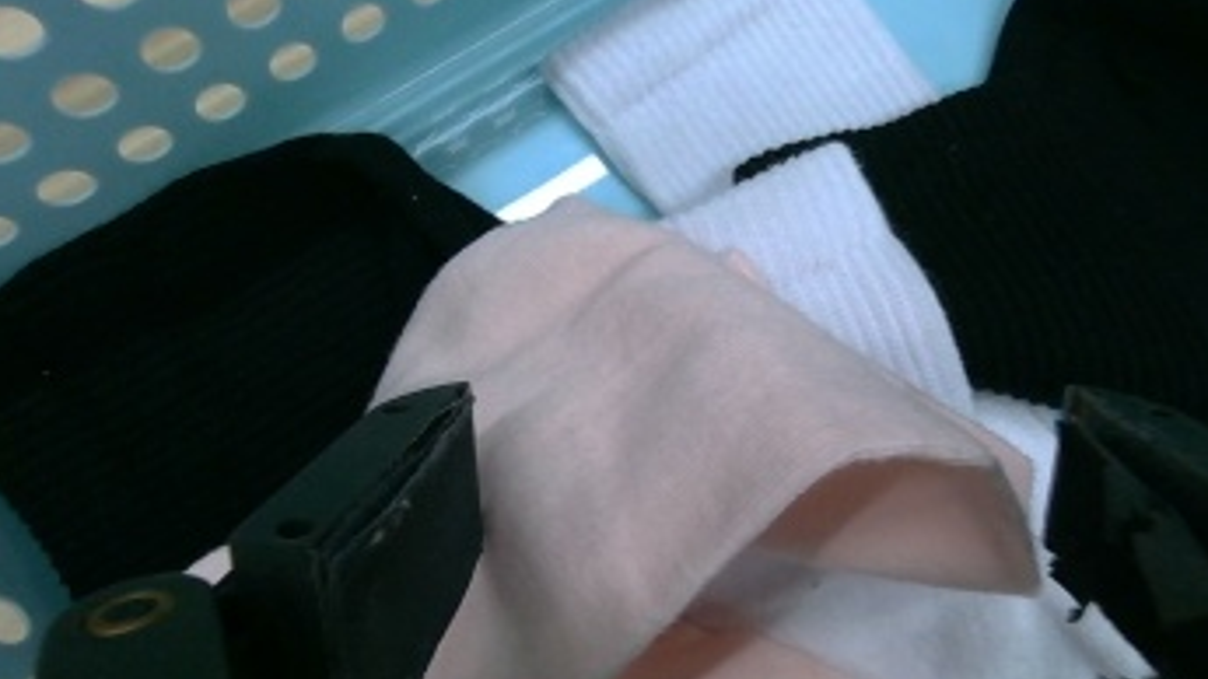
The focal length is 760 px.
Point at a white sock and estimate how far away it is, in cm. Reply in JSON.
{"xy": [747, 61], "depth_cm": 16.9}
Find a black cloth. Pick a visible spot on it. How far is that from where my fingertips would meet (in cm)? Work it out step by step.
Where the fingertips would meet: at (765, 439), depth: about 11.4 cm
Black cloth: at (176, 351), depth: about 14.5 cm
Forward = object depth - fingertip depth = 14.5 - 11.4 = 3.1 cm
Right of the fingertips: about -11.0 cm
Down from the fingertips: about -1.5 cm
Distance = sqrt(forward^2 + right^2 + down^2) = sqrt(3.1^2 + (-11.0)^2 + (-1.5)^2) = 11.5 cm
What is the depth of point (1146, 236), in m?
0.160
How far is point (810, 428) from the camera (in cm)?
8.1
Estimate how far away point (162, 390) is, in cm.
14.4
